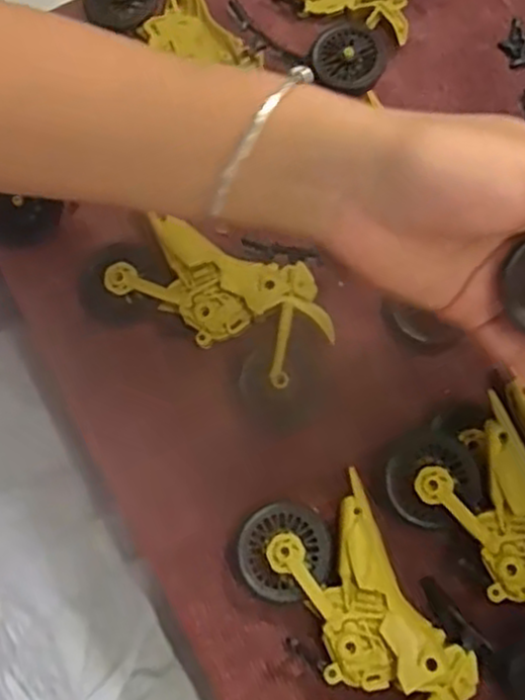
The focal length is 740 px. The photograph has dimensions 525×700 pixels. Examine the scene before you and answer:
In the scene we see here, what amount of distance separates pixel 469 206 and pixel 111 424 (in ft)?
0.62

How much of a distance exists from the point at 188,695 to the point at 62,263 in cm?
21.4

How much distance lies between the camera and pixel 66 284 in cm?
33.5

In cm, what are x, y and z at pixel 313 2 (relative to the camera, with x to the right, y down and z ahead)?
(2.6, -17.9, 35.9)

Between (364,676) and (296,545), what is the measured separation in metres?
0.05

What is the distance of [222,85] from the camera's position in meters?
0.23

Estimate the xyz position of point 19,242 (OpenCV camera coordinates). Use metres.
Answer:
(-0.111, -0.050, 0.339)

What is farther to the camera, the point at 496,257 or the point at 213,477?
the point at 213,477

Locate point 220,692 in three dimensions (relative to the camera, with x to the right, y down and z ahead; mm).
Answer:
(-16, 129, 304)

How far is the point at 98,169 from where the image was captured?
0.25 metres

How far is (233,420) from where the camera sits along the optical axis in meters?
0.33

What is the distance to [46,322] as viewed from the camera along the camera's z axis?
332mm

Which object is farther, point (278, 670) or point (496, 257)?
point (278, 670)

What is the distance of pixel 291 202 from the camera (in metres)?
0.23

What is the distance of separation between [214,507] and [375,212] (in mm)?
158

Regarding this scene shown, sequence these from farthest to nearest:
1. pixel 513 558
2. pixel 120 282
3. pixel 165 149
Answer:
1. pixel 120 282
2. pixel 513 558
3. pixel 165 149

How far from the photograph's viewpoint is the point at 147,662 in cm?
37.9

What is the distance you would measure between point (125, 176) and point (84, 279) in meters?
0.10

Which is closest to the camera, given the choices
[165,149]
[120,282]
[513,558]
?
[165,149]

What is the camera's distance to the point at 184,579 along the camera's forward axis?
1.024ft

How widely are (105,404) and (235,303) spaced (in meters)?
0.07

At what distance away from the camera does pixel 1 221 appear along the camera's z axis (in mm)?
338

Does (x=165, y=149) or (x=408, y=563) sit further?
(x=408, y=563)
